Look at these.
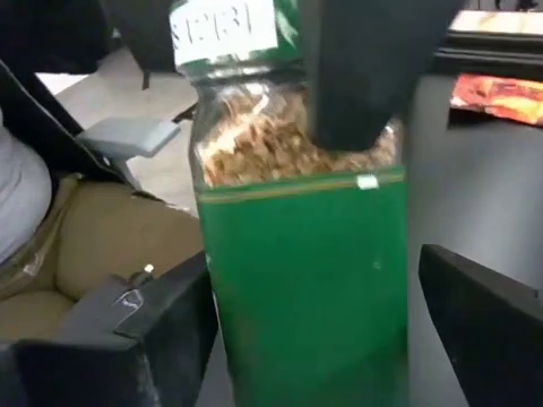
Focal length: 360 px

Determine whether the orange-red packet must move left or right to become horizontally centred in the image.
left
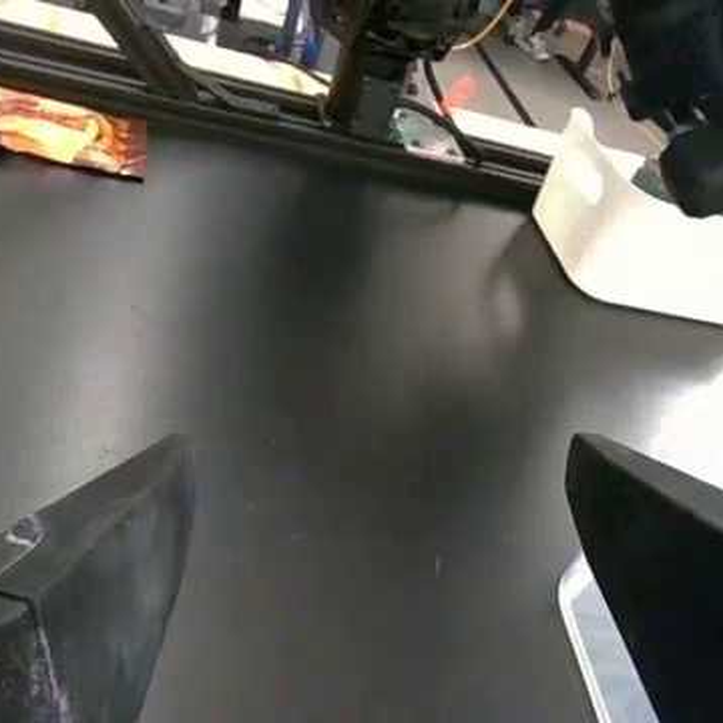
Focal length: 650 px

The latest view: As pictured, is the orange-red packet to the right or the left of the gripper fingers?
left
